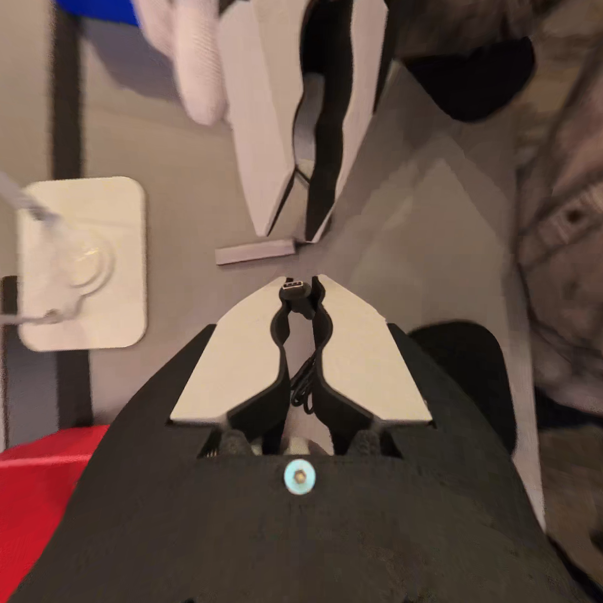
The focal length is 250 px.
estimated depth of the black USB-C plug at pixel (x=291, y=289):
11.1 centimeters
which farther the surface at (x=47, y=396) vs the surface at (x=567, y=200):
the surface at (x=47, y=396)
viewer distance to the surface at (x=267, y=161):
8.8 centimeters
